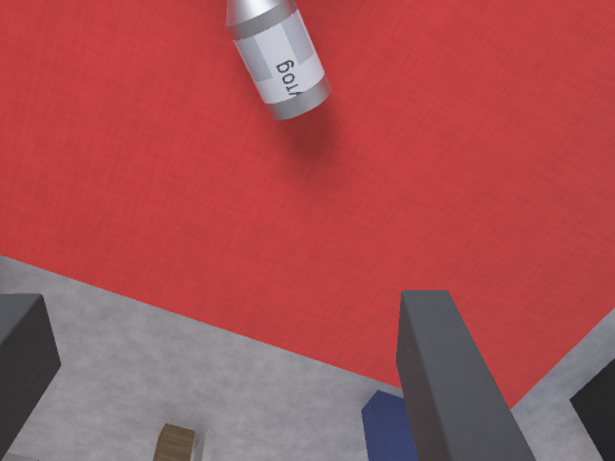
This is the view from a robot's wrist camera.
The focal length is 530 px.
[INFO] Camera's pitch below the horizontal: 58°
